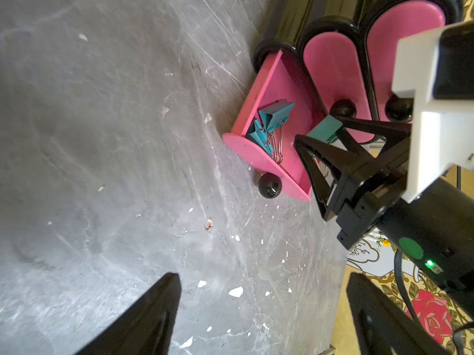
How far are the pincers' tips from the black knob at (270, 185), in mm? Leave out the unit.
149
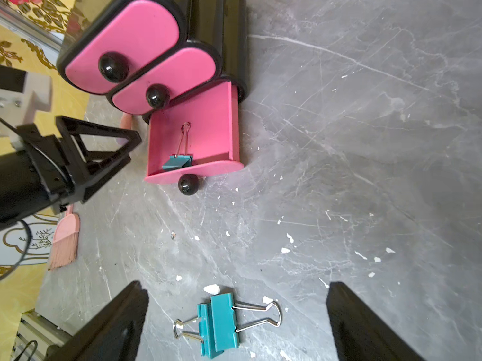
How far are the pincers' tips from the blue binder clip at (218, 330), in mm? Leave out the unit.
193
